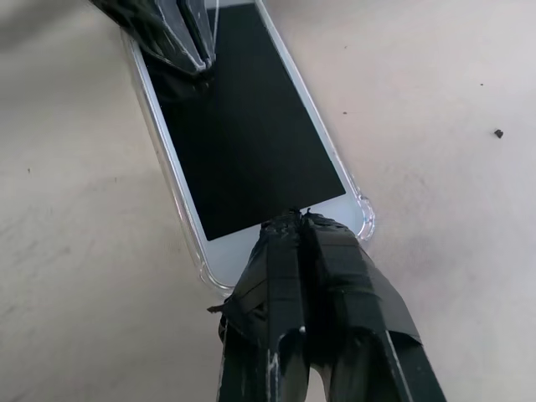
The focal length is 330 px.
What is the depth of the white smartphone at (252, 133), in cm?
12.4
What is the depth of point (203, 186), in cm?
10.9
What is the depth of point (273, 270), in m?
0.065
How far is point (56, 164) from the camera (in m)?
0.109
